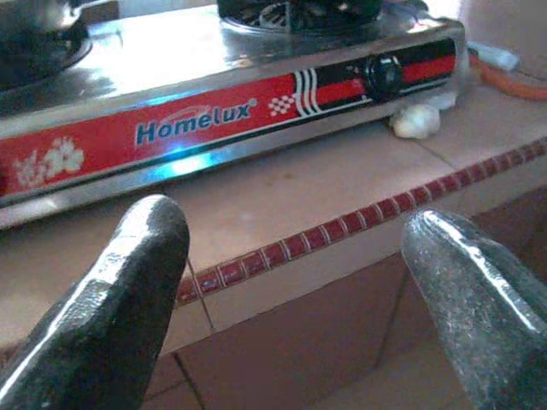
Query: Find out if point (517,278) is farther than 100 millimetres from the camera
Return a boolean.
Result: false
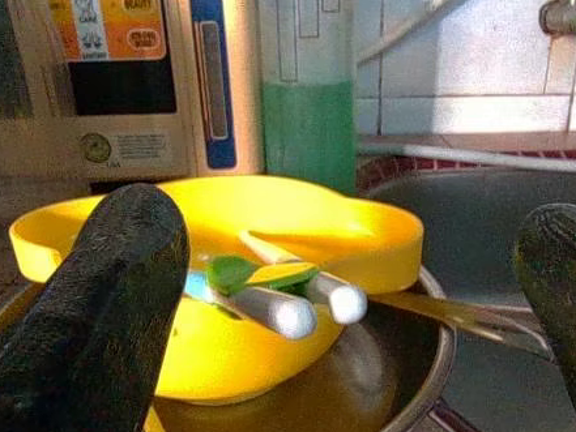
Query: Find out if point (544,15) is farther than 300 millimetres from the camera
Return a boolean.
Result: true
